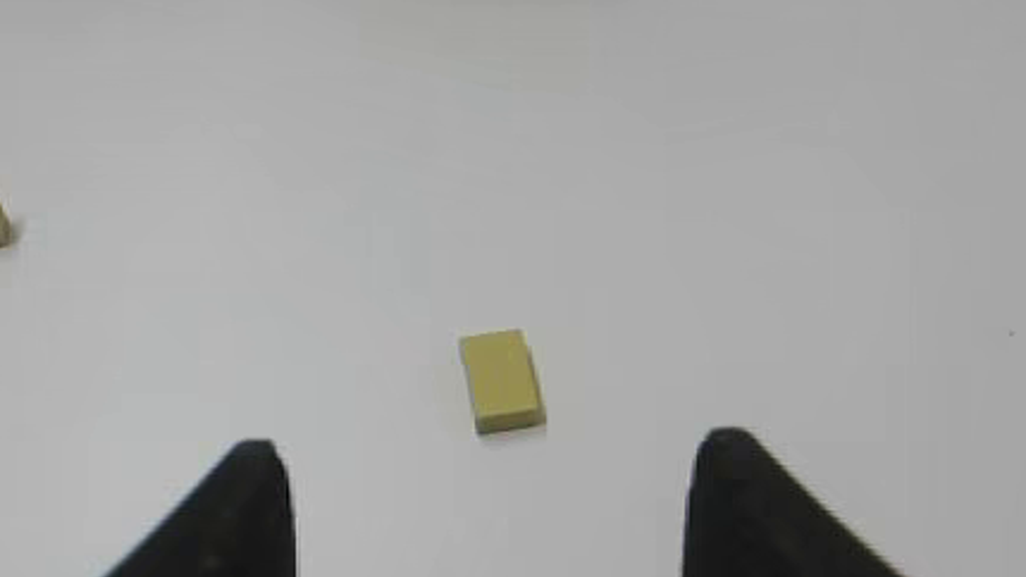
- the yellow eraser located at column 499, row 368 depth (inches): 14.8
- width of the yellow eraser located at column 499, row 368 in scene (inches): 0.8
- length of the yellow eraser located at column 499, row 368 (inches): 1.3
